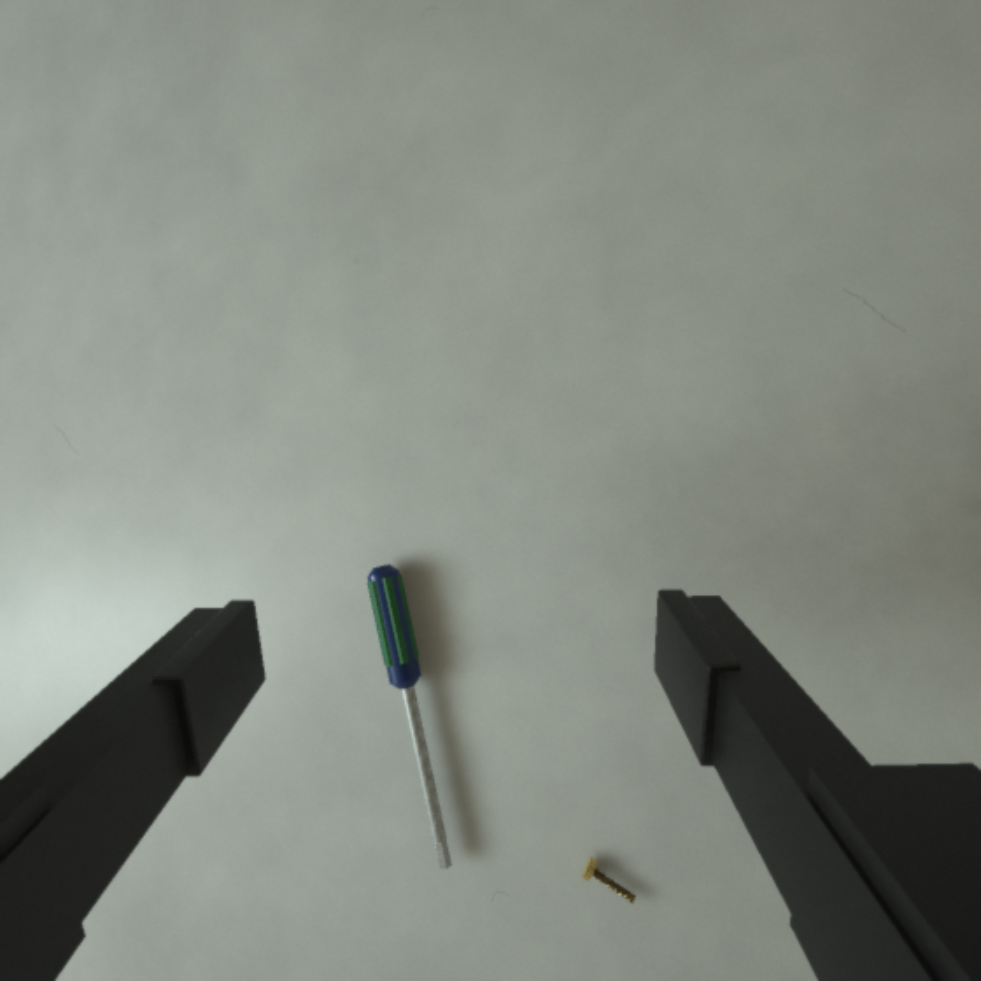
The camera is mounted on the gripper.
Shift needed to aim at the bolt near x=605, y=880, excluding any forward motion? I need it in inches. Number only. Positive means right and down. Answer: 2.0, 4.4
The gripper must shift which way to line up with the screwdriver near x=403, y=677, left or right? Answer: left
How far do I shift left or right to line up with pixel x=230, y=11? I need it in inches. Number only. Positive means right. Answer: -4.6
